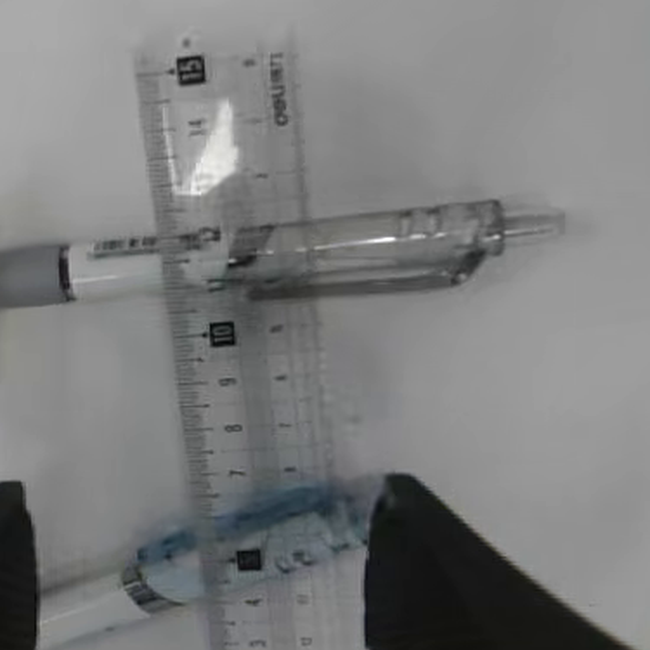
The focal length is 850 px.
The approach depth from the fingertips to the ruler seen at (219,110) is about 7 cm.
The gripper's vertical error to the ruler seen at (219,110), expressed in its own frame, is 4 cm up.
